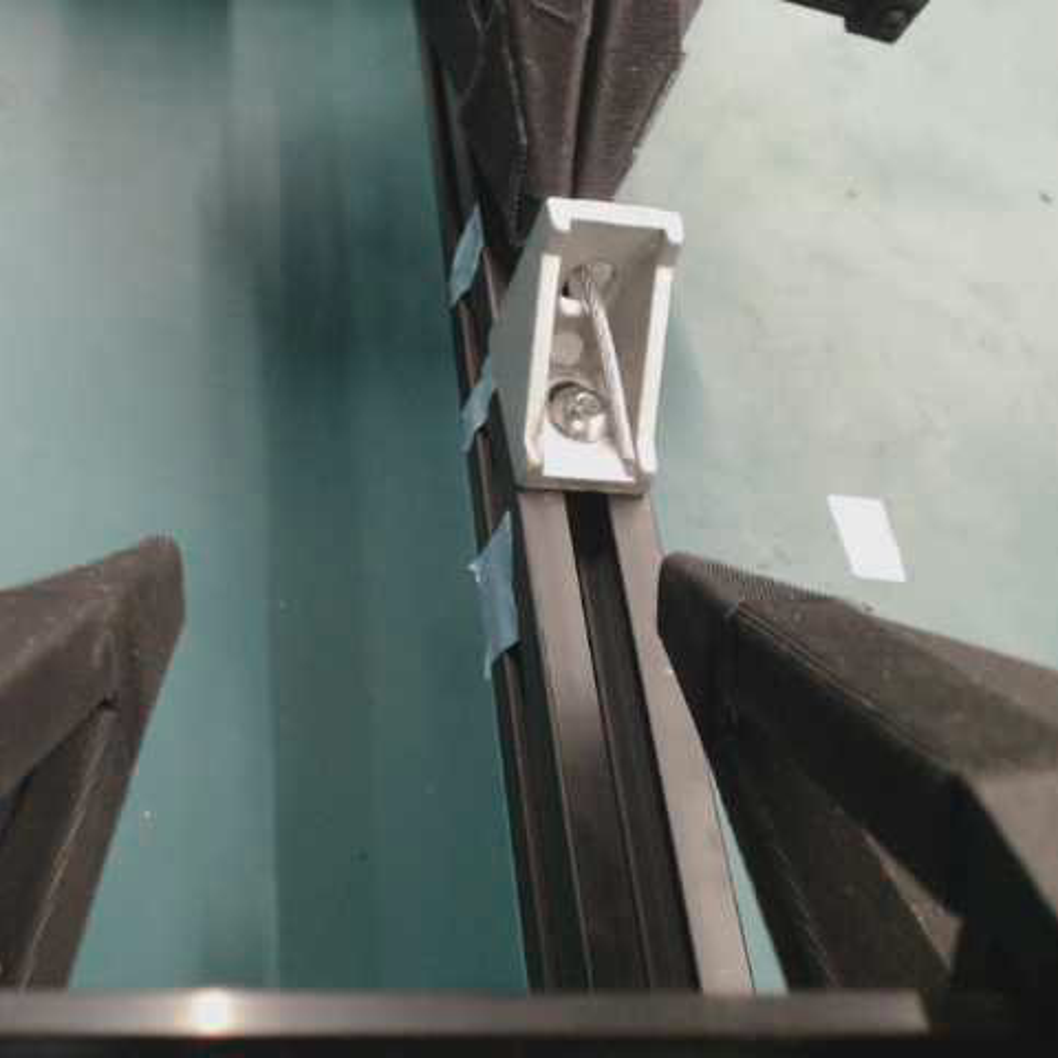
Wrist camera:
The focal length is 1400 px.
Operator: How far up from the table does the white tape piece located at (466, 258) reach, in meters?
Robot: 0.033
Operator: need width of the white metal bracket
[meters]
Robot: 0.025
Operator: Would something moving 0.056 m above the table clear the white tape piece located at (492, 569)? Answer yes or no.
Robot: yes
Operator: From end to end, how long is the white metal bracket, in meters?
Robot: 0.037
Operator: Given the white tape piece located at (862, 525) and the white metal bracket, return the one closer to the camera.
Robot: white metal bracket
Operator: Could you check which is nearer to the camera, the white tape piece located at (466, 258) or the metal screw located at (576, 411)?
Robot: metal screw
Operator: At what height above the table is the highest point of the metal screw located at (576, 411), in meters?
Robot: 0.041
